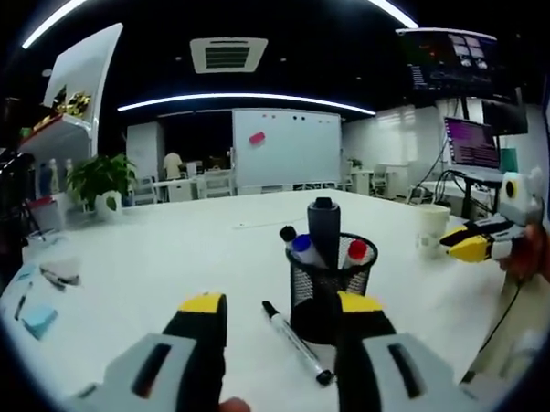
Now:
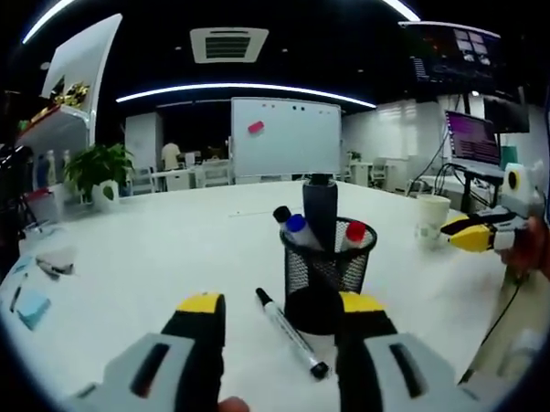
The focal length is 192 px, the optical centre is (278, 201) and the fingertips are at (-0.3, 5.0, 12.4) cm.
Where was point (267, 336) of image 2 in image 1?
[274, 346]
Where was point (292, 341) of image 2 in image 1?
[299, 350]
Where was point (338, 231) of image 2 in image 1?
[341, 249]
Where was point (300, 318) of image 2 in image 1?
[305, 329]
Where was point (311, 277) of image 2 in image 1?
[315, 291]
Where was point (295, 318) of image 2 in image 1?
[301, 328]
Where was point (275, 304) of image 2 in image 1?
[281, 316]
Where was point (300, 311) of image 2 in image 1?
[305, 322]
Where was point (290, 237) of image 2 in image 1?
[295, 256]
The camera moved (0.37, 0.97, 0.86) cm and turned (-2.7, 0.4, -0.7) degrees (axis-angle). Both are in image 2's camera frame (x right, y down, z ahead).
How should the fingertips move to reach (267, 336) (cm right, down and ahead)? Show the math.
Match in image 1: (274, 346)
Lens distortion: too large to triangulate
Estimated depth ≈ 15.6 cm
Right of the camera ≈ -1.1 cm
Down from the camera ≈ 13.3 cm
Offset = (right, down, depth) − fingertips = (-1.1, 13.3, 15.6) − (-0.3, 5.0, 12.4) = (-0.8, 8.3, 3.2) cm
Between the fingers? no
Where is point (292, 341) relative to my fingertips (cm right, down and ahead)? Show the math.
Match in image 1: (299, 350)
Lens distortion: too large to triangulate
Estimated depth ≈ 13.9 cm
Right of the camera ≈ 1.3 cm
Down from the camera ≈ 12.5 cm
Offset = (right, down, depth) − fingertips = (1.3, 12.5, 13.9) − (-0.3, 5.0, 12.4) = (1.6, 7.5, 1.5) cm
Between the fingers? no
